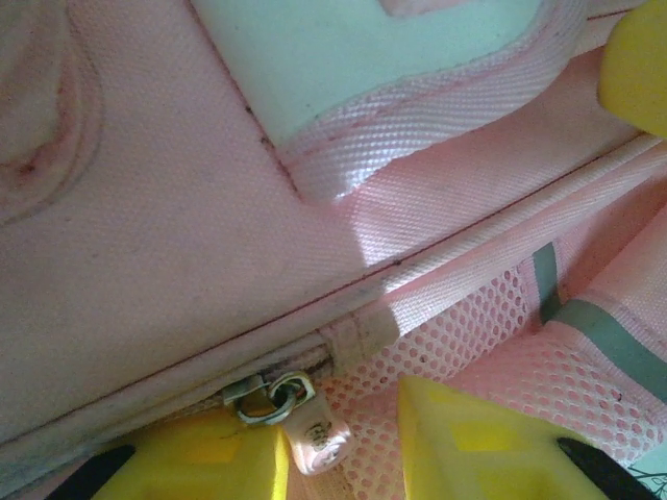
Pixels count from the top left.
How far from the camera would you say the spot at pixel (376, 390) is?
9 cm
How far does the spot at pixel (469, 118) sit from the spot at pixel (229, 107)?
4 cm
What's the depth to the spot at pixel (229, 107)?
6 cm
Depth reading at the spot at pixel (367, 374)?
9 cm
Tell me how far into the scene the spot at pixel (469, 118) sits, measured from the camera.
7 cm
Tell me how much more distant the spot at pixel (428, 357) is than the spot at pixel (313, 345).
2 cm
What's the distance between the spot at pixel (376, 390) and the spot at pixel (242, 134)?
6 cm
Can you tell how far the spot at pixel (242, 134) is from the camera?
7 cm
